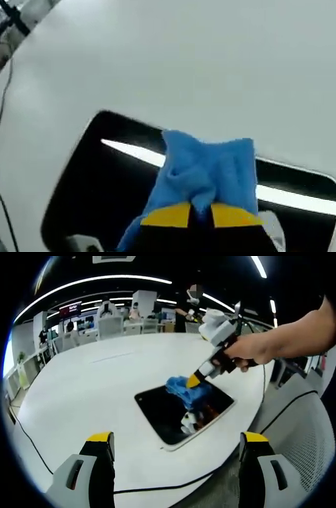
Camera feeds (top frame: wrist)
[INFO] real distance pixel column 128, row 149 to the blue cleaning cloth near column 202, row 171: 8 centimetres
[INFO] the blue cleaning cloth near column 202, row 171 camera depth: 12 centimetres
[INFO] pixel column 289, row 23 depth from viewpoint: 19 centimetres
[INFO] depth at pixel column 128, row 149: 18 centimetres
[INFO] Distance (pixel column 36, row 3, pixel column 288, row 217): 490 centimetres
[INFO] sensor-to-pixel column 207, row 58 distance: 20 centimetres
[INFO] distant one of pixel column 288, row 217, pixel column 322, row 31: Pixel column 322, row 31
[INFO] farther from viewpoint pixel column 36, row 3 vs pixel column 315, row 133: Pixel column 36, row 3
